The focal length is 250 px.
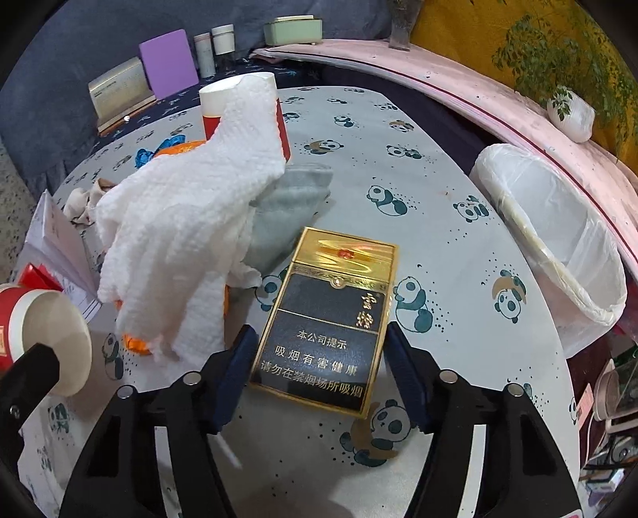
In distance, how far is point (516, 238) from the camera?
6.05 inches

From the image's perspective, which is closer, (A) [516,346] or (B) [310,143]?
(A) [516,346]

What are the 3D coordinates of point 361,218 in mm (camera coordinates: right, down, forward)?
(27, -33, 162)

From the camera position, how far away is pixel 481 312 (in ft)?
0.40

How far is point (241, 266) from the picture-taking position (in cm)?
11.8

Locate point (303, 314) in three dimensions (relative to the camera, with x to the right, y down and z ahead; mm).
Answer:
(-8, 22, 115)

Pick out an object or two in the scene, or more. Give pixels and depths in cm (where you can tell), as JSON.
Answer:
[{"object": "white liner", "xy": [558, 239]}, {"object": "crumpled white paper towel", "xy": [172, 231], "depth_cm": 8.4}, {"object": "panda-print table", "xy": [459, 247], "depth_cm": 14.7}]

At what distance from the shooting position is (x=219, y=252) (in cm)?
9.5

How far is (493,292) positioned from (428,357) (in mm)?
82

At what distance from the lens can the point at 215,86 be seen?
0.12 m

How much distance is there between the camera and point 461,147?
0.44 meters

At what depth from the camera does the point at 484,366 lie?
0.10 m

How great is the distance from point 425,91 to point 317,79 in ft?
1.45

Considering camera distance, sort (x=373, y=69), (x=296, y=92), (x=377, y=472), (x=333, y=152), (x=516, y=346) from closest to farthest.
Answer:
(x=377, y=472)
(x=516, y=346)
(x=333, y=152)
(x=296, y=92)
(x=373, y=69)

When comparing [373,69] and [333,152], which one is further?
[373,69]

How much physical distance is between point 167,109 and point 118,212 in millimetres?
595

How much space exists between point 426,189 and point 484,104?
0.909 ft

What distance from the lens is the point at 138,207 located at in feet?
0.30
